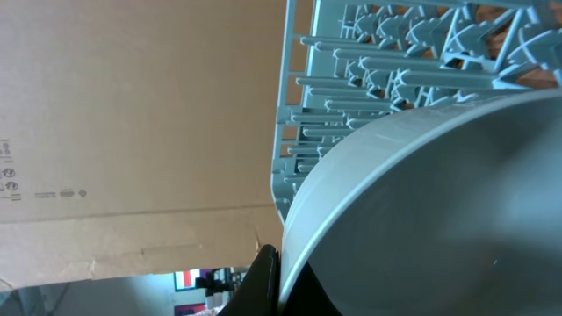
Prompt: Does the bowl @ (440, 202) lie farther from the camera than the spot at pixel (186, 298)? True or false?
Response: false

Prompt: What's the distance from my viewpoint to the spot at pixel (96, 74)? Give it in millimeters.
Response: 460 millimeters

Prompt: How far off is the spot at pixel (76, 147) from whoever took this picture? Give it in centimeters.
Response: 48.4 centimeters

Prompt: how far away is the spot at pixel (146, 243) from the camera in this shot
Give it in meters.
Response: 0.564 meters

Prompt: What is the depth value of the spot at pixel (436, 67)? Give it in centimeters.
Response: 24.1 centimeters

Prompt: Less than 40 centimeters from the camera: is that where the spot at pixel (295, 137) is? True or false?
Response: false

